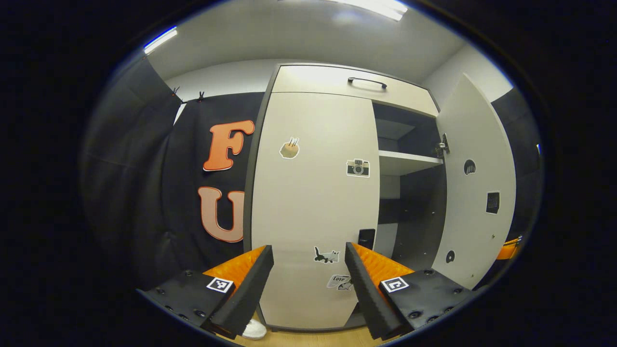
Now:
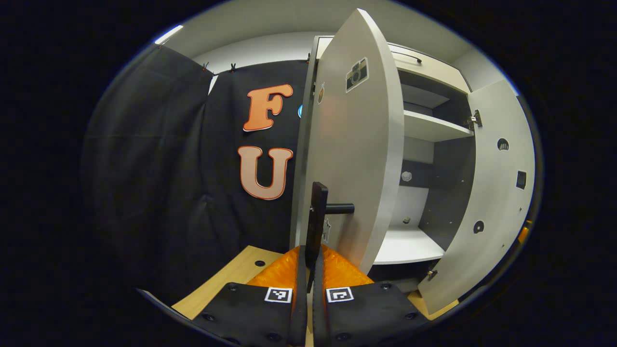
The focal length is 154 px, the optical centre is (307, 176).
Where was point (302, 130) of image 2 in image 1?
[248, 181]
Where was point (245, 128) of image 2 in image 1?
[205, 167]
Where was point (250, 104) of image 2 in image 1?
[212, 140]
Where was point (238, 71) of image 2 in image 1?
[205, 101]
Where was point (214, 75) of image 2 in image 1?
[182, 103]
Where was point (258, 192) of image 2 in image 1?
[219, 234]
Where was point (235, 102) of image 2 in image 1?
[198, 137]
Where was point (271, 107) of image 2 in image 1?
[231, 145]
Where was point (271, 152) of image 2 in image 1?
[230, 195]
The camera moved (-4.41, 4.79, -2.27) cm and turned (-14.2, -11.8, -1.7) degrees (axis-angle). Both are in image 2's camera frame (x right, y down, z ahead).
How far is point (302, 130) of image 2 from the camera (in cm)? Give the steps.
In image 1: (248, 181)
Lens distortion: too large to triangulate
Depth by eye ≈ 32.6 cm
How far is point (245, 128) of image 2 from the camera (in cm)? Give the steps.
In image 1: (205, 167)
Lens distortion: too large to triangulate
Depth by eye ≈ 78.1 cm
